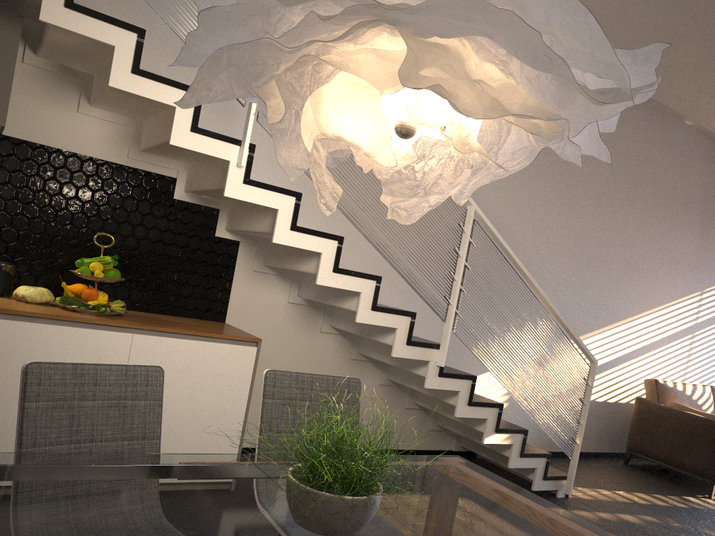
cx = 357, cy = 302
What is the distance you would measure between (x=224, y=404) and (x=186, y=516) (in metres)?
2.06

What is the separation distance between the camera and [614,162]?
584cm

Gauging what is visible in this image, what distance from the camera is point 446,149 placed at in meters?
1.60

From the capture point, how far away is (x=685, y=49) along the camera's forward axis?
4526mm

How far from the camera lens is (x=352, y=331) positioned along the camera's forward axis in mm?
4116

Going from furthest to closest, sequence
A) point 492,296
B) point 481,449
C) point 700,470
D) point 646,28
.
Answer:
point 700,470, point 481,449, point 646,28, point 492,296

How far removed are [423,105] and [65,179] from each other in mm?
2694

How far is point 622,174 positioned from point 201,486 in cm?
551

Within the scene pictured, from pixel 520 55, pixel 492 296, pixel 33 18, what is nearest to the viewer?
pixel 520 55

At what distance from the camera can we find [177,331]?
3.22 m

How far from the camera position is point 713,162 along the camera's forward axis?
22.0 feet

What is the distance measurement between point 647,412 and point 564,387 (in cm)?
214

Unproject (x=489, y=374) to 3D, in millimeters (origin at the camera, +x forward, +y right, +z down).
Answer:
(5325, 1134, 624)

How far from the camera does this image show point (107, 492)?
1.44 metres

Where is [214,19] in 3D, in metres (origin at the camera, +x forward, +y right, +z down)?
(1.25, -0.29, -0.57)

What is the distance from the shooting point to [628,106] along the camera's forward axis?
1.35m

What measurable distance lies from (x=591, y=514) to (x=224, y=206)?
329cm

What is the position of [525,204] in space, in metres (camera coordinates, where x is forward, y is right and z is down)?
(5.30, 1.44, -0.84)

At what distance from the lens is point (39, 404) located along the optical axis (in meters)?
1.72

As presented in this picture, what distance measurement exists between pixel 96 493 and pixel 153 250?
2467 mm

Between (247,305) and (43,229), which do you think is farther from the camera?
(247,305)

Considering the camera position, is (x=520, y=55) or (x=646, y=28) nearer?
(x=520, y=55)
